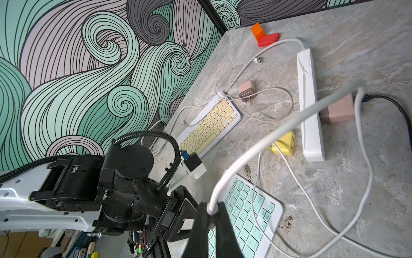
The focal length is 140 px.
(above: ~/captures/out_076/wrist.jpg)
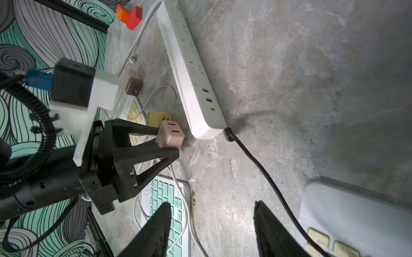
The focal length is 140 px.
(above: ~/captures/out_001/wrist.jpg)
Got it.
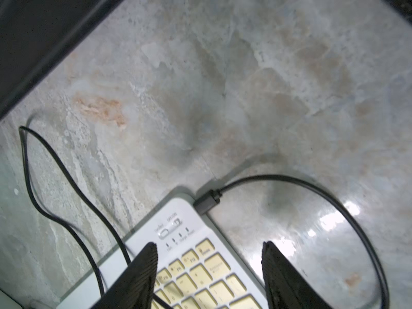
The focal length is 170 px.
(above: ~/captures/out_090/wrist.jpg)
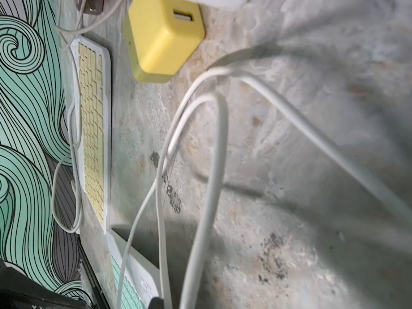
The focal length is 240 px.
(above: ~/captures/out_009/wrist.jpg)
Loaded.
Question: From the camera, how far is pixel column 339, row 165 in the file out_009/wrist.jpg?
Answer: 8.9 cm from the camera.

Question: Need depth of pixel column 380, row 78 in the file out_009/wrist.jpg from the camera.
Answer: Close to 7.9 cm.

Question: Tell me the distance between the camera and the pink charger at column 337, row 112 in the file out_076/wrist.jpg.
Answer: It's about 24.1 cm away.

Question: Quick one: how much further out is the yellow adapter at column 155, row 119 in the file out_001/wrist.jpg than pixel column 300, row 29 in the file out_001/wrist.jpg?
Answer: About 11.8 cm further away.

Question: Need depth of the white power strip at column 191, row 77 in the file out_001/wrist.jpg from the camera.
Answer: Estimated at 17.8 cm.

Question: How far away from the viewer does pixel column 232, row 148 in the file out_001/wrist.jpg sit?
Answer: It's about 17.7 cm away.

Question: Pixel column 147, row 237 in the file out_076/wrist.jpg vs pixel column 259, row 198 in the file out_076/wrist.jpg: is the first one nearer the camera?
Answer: no

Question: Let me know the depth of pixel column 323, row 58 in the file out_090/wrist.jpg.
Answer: Close to 9.5 cm.

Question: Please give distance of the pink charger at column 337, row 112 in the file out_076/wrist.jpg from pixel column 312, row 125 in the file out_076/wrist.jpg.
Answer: Straight line: 5.0 cm.

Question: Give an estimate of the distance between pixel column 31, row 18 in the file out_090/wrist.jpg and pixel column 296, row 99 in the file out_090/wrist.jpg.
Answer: I'd say 17.6 cm.

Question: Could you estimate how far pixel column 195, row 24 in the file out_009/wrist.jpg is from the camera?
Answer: Pixel column 195, row 24 in the file out_009/wrist.jpg sits about 12.8 cm away.

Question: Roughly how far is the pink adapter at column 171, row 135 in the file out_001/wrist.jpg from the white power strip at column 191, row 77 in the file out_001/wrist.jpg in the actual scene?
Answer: It comes to 8.3 cm.

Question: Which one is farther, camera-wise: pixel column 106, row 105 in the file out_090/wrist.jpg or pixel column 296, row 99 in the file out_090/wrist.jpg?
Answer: Pixel column 106, row 105 in the file out_090/wrist.jpg lies farther out.

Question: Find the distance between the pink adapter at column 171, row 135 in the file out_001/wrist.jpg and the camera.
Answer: Roughly 21.2 cm.

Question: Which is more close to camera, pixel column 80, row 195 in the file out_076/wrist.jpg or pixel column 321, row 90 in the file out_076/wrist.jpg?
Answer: Pixel column 80, row 195 in the file out_076/wrist.jpg is closer to the camera.

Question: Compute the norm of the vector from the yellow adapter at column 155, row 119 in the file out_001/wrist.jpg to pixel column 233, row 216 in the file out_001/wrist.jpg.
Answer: Approximately 18.5 cm.

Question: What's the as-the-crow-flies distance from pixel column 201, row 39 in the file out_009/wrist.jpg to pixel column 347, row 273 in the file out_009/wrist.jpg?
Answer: Around 11.4 cm.

